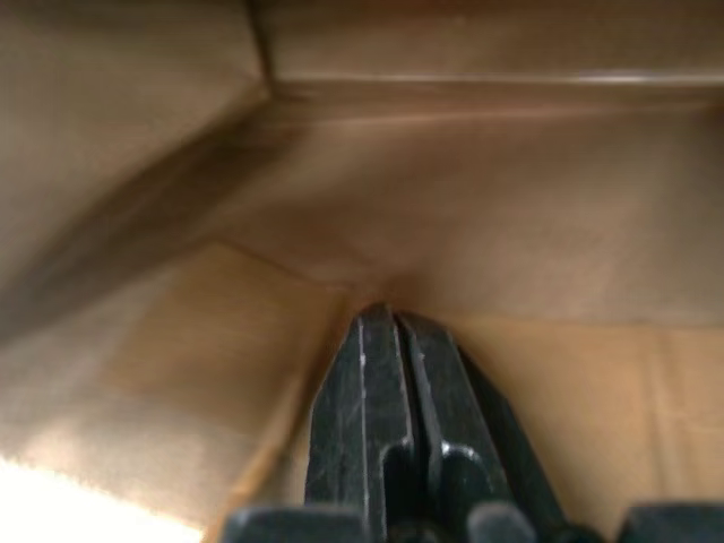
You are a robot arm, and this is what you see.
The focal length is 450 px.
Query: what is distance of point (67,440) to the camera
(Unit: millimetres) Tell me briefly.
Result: Around 88mm.
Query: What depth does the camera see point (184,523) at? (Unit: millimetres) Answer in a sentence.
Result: That's 76mm.
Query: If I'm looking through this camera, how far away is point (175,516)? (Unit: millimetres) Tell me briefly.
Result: 72mm or so.
